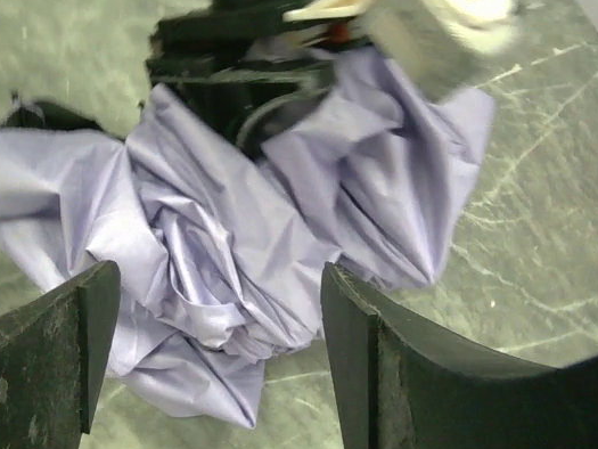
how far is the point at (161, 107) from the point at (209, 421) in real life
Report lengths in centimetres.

~17.3 cm

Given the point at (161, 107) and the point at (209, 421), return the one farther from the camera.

The point at (209, 421) is more distant.

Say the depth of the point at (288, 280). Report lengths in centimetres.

Close to 23.0 cm.

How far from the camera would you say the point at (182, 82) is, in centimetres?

Approximately 22.1 cm.

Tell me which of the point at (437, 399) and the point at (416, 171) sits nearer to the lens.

It's the point at (437, 399).

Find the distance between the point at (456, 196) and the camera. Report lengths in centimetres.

Somewhere near 25.1 cm.

